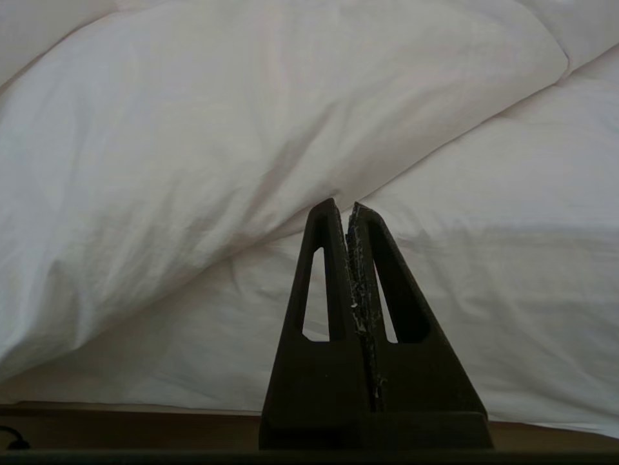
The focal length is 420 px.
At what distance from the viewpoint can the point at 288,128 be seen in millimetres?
302

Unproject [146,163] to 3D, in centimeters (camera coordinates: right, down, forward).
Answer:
(-11.5, -4.9, 29.3)

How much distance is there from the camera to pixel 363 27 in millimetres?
364

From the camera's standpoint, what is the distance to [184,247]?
0.296 metres

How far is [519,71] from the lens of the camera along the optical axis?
382 mm

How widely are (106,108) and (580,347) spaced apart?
1.419 ft

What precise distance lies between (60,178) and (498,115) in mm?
389

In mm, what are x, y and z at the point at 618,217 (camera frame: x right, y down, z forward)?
(238, -12, 315)

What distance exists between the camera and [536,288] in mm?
330

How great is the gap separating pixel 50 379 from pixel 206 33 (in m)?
0.381

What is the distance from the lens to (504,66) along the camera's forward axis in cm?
37.2

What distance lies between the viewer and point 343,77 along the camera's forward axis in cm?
32.4

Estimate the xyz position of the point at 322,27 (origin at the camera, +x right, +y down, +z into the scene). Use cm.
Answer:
(1.1, -18.1, 36.9)

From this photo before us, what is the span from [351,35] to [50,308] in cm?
31.6

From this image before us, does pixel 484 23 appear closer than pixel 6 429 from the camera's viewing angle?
Yes

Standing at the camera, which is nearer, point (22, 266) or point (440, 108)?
point (22, 266)

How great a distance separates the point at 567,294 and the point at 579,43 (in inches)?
10.99

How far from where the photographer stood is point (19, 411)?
455 millimetres

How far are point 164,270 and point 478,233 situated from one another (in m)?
0.238

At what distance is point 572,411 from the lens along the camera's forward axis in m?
0.394

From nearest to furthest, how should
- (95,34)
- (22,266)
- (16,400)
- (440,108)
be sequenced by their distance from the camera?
(22,266) < (440,108) < (95,34) < (16,400)

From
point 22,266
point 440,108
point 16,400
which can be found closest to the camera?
point 22,266
